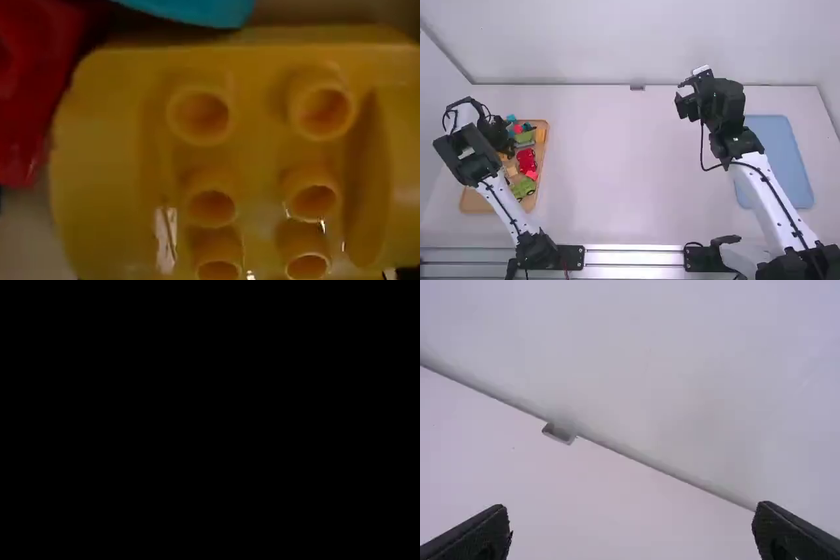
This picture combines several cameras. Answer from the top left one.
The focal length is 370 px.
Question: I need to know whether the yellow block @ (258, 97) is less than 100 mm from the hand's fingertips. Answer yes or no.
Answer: yes

